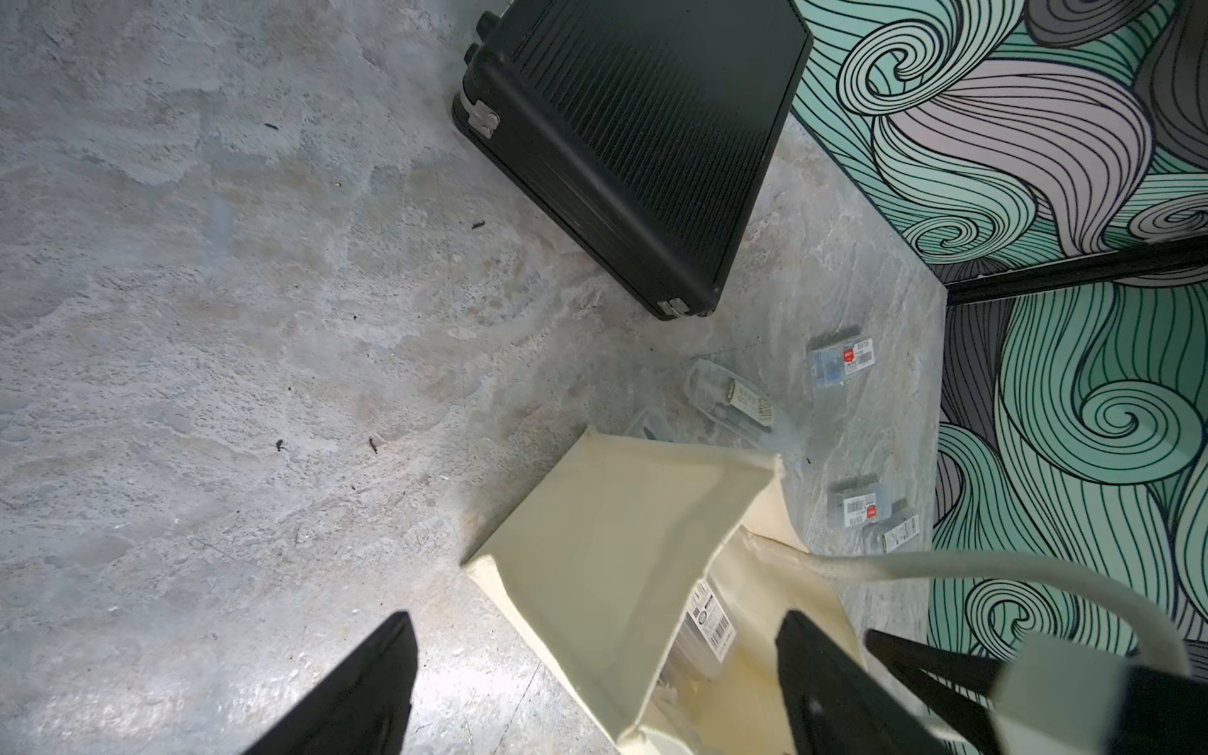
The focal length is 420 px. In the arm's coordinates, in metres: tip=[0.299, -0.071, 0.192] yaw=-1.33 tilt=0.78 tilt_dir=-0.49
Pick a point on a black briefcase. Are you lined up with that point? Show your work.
Black briefcase: pixel (623, 103)
Spot straight below the gripper: (420, 500)
Gap right in the picture ≈ 0.102 m
Gap up in the picture ≈ 0.234 m
Picture right, in the arm's axes = (cos(yaw), sin(yaw)) = (cos(-1.33), sin(-1.33)) = (0.238, -0.971)
Picture up, in the arm's axes = (-sin(yaw), cos(yaw)) = (0.971, 0.238)
Move = gap right · picture right + gap up · picture up = 0.102 · (0.238, -0.971) + 0.234 · (0.971, 0.238) = (0.251, -0.043) m
Target = tip + move = (0.299, -0.071) + (0.251, -0.043) = (0.550, -0.114) m
Distance to move = √(0.251² + (-0.043)²) = 0.255 m
Lined up (within 0.02 m)? 0.255 ≥ 0.02, so no
